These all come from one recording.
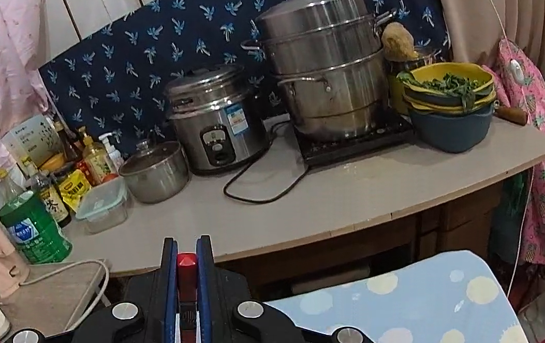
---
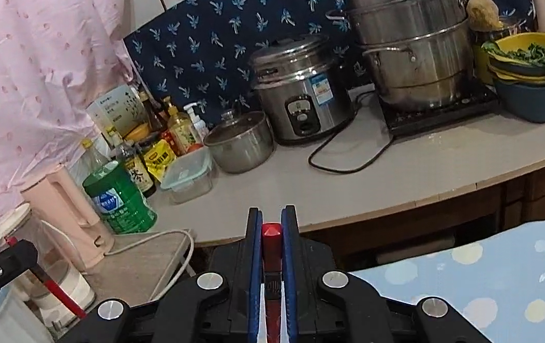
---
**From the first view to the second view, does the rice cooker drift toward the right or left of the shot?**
Right.

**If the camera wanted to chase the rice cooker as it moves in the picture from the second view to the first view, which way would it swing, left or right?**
Left.

